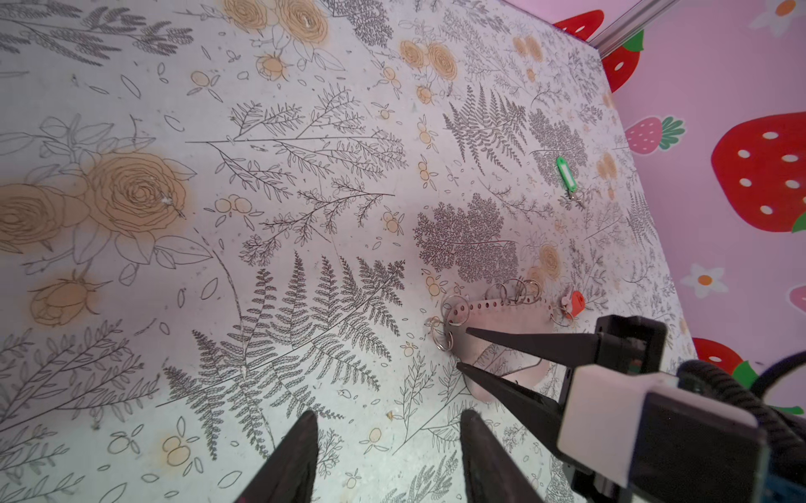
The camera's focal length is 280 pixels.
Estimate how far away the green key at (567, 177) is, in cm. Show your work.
Physical span ≈ 4.9 cm
Opposite edges: (559, 157), (573, 192)
Span in the image = √((573 - 559)² + (192 - 157)²) = 38 px
Depth = focal length × physical span / span in the image = 280 × 4.9 / 38 = 36.1 cm
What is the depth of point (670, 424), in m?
0.09
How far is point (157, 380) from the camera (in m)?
0.14
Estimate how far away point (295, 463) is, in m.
0.07
